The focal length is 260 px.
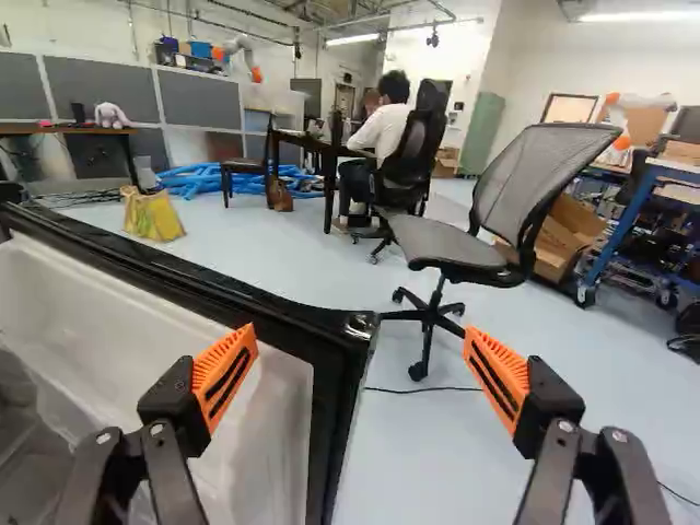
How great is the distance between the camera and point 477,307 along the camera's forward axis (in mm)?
1705

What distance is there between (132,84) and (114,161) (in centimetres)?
77.3

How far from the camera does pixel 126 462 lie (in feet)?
0.329

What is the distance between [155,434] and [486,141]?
27.151 feet

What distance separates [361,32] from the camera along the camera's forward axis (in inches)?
265.55

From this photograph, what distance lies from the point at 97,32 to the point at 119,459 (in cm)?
857.3

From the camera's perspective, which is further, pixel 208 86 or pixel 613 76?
pixel 613 76

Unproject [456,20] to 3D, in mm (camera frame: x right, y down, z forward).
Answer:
(2017, -5449, 5415)

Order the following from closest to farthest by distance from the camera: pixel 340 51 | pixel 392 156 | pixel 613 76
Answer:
pixel 392 156
pixel 613 76
pixel 340 51

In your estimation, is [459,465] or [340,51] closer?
[459,465]

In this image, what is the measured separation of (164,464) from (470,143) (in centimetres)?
777.8

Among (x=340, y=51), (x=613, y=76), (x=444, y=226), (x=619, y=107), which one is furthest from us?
(x=340, y=51)

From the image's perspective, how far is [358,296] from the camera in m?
1.637

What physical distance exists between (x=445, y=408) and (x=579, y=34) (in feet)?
26.286

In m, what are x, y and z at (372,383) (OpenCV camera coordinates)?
(0.044, 0.456, 1.098)

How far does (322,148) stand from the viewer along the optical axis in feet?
6.886

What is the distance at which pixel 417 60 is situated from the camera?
6256 millimetres

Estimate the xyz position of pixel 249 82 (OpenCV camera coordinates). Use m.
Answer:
(-1.359, -2.337, 3.112)

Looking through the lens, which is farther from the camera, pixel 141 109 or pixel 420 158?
pixel 141 109

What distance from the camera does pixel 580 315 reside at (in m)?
1.799

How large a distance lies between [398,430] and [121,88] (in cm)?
368.5

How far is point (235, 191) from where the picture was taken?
10.273 ft

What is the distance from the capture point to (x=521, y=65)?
598.1 cm
